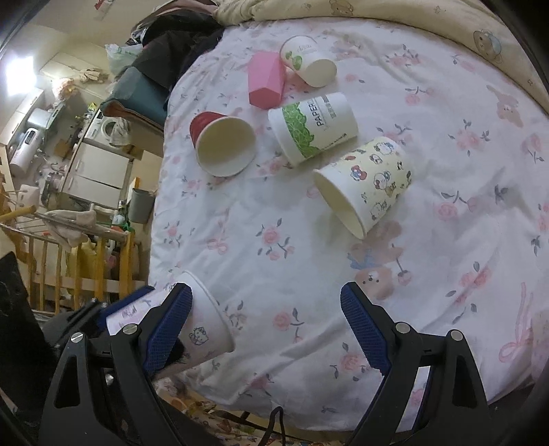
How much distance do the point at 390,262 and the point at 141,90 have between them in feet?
2.337

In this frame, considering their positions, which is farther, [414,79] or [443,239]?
[414,79]

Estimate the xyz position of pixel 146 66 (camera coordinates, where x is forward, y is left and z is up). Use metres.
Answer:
(0.459, 0.396, 0.537)

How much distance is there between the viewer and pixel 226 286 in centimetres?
25.7

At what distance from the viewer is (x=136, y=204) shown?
1.391 metres

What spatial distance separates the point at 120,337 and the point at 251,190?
23.8 centimetres

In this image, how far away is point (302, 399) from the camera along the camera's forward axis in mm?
157

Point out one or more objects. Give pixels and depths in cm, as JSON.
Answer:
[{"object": "floral sheet", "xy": [309, 261], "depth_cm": 21.1}]

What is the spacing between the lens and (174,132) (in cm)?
44.6

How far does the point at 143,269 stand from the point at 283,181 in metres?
1.571

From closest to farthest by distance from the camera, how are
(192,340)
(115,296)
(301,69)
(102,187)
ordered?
(192,340) < (301,69) < (115,296) < (102,187)

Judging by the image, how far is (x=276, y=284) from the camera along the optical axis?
0.225 metres

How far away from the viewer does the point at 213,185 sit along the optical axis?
322 mm

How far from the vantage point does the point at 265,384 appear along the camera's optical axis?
0.602 feet

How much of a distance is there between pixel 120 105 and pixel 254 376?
0.666 meters

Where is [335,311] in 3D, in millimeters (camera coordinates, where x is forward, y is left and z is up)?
(179, -64, -77)

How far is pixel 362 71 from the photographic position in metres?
0.219

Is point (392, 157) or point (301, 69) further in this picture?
point (301, 69)
